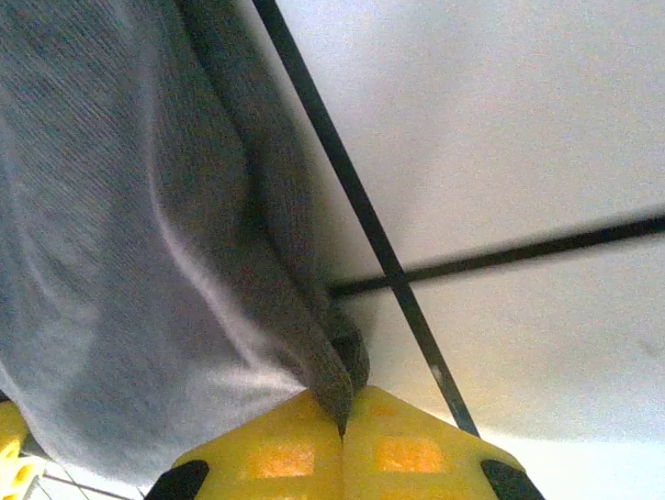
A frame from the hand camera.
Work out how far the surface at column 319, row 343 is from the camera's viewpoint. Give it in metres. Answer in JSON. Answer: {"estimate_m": 0.087}
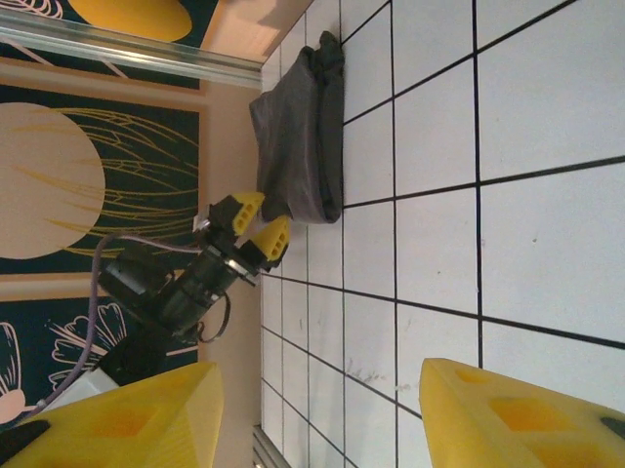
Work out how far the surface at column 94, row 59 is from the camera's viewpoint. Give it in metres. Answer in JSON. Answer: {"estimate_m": 0.675}
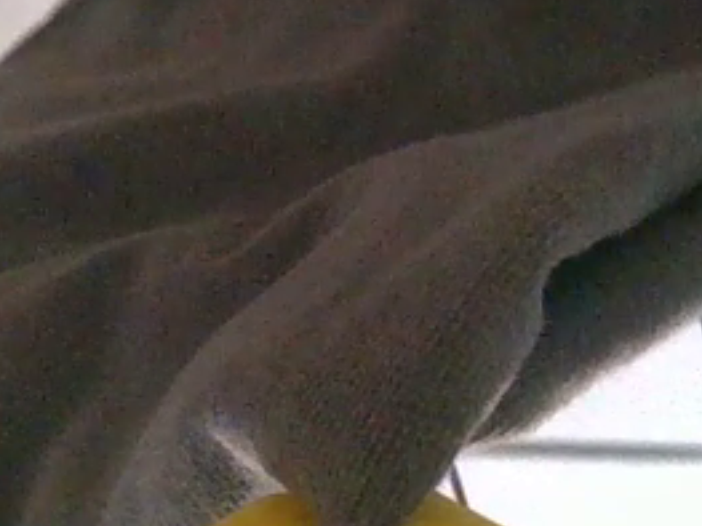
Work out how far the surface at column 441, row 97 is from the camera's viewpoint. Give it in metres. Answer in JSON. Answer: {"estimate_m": 0.222}
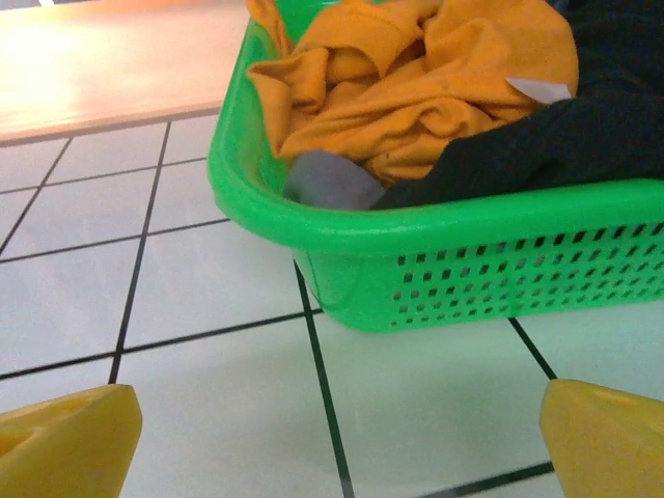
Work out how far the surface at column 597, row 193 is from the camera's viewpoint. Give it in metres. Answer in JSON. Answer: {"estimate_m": 0.121}
